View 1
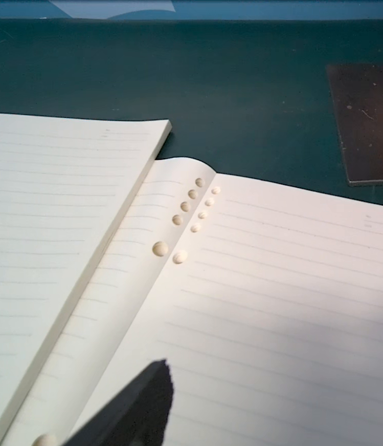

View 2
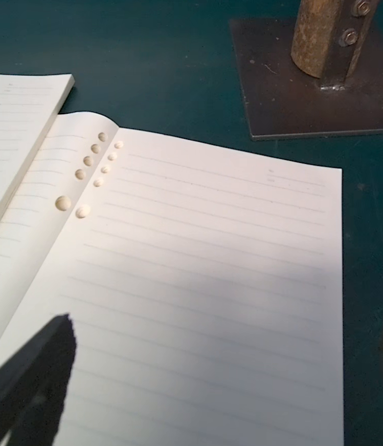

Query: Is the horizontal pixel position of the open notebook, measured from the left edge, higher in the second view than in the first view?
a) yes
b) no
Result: b
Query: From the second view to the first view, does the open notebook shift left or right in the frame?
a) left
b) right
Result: b
